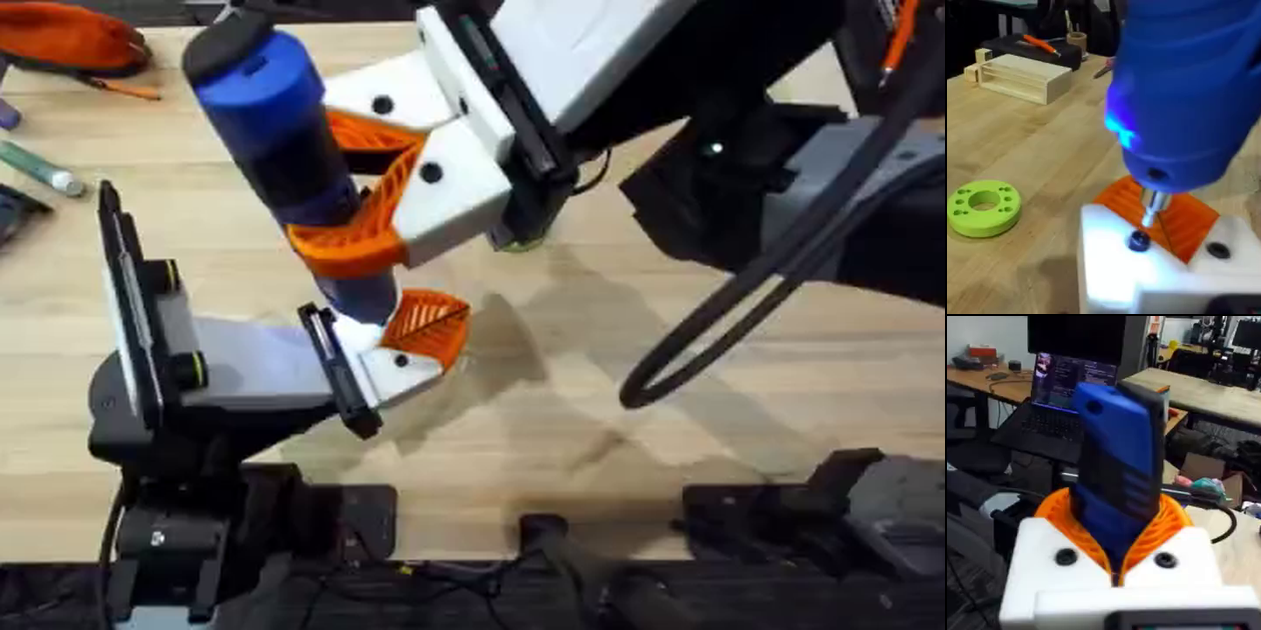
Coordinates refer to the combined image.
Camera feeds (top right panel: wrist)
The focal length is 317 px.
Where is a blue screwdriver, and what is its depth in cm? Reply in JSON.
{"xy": [1200, 79], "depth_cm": 9.5}
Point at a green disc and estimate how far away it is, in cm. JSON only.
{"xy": [982, 207], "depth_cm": 39.9}
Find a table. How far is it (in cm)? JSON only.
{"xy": [1008, 131], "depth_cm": 57.2}
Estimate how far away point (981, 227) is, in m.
0.351
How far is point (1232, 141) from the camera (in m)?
0.111
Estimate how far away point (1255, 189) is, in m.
0.474
